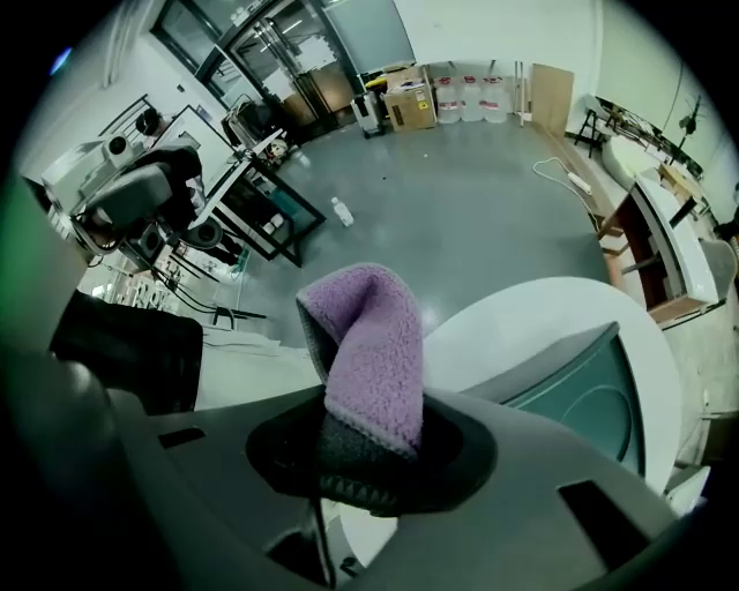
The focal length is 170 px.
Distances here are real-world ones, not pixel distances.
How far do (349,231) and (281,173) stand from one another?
2.480 metres

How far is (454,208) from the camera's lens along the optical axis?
0.990 meters

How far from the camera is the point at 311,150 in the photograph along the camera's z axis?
2.356m

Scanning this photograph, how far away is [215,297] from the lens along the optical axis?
1.776m

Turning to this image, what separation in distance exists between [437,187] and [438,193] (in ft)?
0.234

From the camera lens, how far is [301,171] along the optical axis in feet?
6.813

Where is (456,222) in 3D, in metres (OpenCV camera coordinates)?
(0.502, -0.460, 0.951)

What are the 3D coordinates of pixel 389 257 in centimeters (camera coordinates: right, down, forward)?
(9.5, -24.0, 102.6)

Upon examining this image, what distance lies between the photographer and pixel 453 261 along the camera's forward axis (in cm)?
87.7

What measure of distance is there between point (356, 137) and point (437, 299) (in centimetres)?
256.2

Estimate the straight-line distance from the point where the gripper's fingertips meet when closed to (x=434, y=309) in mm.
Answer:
783

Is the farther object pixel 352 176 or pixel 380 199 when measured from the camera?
pixel 352 176

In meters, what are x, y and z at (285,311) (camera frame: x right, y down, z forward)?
(-0.637, 0.095, 1.183)

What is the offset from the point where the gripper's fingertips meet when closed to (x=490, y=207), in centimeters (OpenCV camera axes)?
(73.6, -62.4, 79.6)

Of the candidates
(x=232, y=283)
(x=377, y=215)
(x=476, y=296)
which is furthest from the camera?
(x=232, y=283)

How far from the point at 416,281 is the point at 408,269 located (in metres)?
0.087

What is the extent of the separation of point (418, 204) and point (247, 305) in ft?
5.430

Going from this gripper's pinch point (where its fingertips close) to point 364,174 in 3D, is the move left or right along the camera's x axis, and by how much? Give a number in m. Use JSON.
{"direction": "left", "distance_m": 0.084}

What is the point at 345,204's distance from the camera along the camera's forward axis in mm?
1371

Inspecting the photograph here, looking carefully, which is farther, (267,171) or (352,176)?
(352,176)

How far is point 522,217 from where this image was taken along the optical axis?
802mm

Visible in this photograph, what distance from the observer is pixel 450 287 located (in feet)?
2.737

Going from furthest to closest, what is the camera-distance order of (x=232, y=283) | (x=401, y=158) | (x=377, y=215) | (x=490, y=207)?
(x=232, y=283) > (x=401, y=158) > (x=377, y=215) > (x=490, y=207)

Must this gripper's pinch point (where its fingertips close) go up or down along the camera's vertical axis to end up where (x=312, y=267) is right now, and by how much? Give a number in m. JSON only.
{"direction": "up", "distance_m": 0.281}

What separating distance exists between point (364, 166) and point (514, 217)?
1448 millimetres

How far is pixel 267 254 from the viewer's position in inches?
55.51

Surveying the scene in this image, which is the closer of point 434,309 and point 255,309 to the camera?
point 434,309
